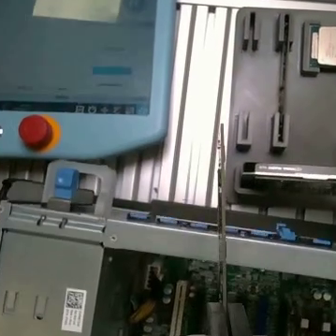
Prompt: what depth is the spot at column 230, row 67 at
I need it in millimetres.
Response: Roughly 405 mm from the viewpoint.

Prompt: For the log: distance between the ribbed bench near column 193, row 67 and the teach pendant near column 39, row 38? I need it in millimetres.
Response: My estimate is 166 mm.

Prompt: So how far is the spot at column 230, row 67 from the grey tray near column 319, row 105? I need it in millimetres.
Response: I'd say 105 mm.

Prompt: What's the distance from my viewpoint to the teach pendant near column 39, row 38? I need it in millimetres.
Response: Depth: 402 mm.

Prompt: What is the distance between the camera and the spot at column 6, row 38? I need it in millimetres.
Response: 406 mm or so.

